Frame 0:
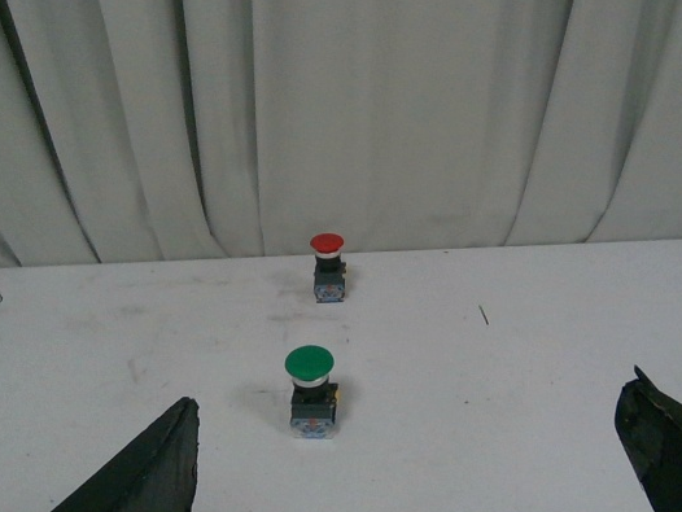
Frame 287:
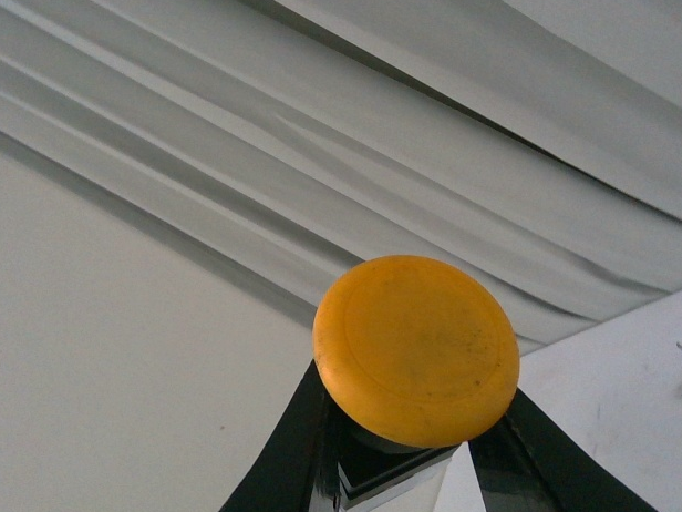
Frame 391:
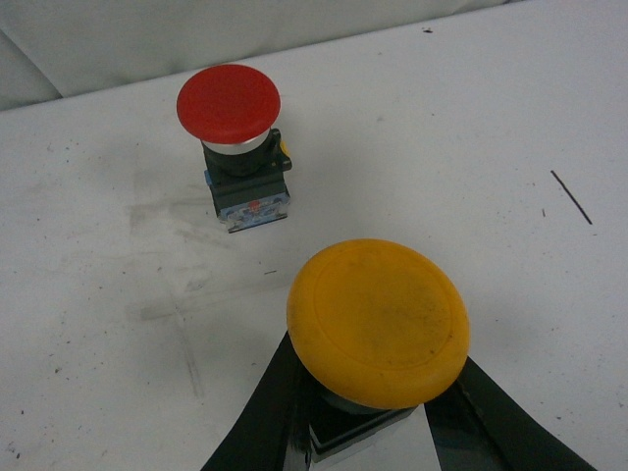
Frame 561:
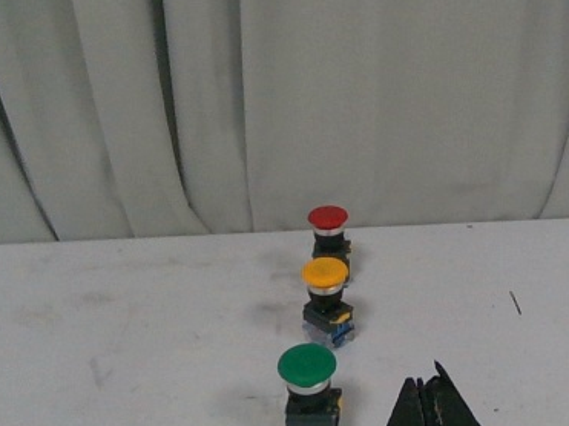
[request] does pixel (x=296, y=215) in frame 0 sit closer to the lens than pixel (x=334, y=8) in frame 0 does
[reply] No
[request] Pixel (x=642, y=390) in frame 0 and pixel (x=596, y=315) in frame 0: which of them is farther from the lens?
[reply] Pixel (x=596, y=315) in frame 0.
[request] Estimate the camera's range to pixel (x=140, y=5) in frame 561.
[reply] The depth is 58.4 cm.
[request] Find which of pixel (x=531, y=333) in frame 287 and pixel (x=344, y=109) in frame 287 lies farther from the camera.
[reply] pixel (x=531, y=333) in frame 287
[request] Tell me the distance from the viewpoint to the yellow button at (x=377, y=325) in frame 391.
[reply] I'd say 7.1 cm.
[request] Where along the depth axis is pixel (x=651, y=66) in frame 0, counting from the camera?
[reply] It's roughly 58.8 cm from the lens.
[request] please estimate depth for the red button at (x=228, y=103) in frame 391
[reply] Maybe 14.1 cm.
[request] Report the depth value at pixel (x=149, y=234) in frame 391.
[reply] It's about 19.9 cm away.
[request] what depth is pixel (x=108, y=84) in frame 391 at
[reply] Roughly 23.8 cm.
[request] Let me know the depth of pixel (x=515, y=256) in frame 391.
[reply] Approximately 20.1 cm.
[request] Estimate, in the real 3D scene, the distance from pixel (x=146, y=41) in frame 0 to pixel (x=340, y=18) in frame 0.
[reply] Estimated: 20.5 cm.
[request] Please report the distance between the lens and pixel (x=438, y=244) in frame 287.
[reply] It's 59.8 cm away.
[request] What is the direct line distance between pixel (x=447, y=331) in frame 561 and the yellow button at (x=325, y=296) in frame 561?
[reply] Close to 12.2 cm.
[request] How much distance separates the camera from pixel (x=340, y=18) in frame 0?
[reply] That's 54.5 cm.
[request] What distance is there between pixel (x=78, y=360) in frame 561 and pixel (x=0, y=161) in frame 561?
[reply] Roughly 26.0 cm.
